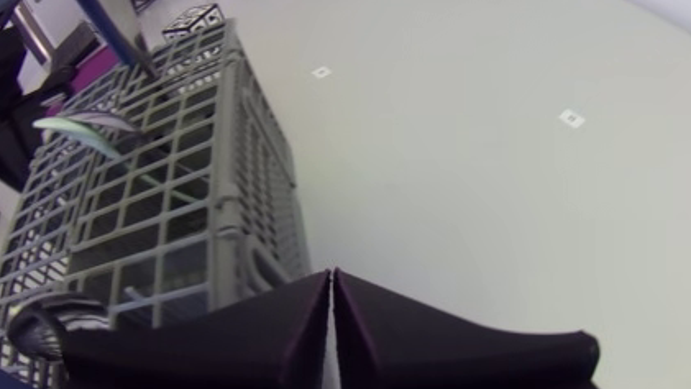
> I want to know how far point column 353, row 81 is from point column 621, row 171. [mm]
In the real scene, point column 353, row 81 and point column 621, row 171 are separated by 240mm, point to point.
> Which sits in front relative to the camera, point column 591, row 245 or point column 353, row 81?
In the comparison between point column 591, row 245 and point column 353, row 81, the closer to the camera is point column 591, row 245.
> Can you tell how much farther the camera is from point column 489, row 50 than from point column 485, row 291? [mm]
The additional distance from the camera to point column 489, row 50, beyond point column 485, row 291, is 124mm.
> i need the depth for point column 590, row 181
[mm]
Point column 590, row 181 lies at roughly 212mm from the camera.
